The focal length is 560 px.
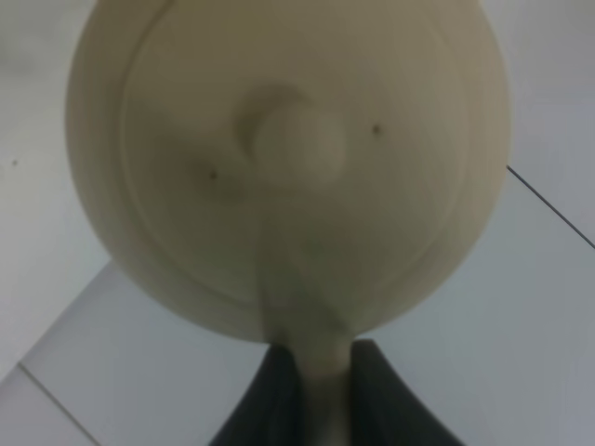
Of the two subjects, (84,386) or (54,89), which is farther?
(84,386)

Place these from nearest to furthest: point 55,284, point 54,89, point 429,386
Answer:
point 54,89
point 55,284
point 429,386

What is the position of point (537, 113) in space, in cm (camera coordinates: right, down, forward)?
(18.5, -8.6, 43.1)

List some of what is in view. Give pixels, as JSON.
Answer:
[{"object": "brown teapot", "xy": [289, 158]}]

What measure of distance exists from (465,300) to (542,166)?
124 mm

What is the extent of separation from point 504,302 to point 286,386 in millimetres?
413

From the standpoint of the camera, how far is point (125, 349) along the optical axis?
495mm

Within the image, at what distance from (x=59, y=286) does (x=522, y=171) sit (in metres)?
0.36

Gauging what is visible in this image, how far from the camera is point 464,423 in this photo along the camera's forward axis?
19.30 inches

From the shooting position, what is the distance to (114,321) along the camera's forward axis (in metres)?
0.49

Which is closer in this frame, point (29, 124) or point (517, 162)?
point (29, 124)

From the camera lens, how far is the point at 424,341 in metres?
0.48

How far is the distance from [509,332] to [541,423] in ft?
0.28

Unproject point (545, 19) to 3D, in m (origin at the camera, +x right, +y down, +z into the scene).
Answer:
(0.182, -0.151, 0.413)

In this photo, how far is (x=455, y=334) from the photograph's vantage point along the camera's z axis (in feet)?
1.57

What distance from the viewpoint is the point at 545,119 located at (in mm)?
431

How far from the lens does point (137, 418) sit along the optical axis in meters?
0.50

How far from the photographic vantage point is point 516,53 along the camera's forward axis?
421 millimetres
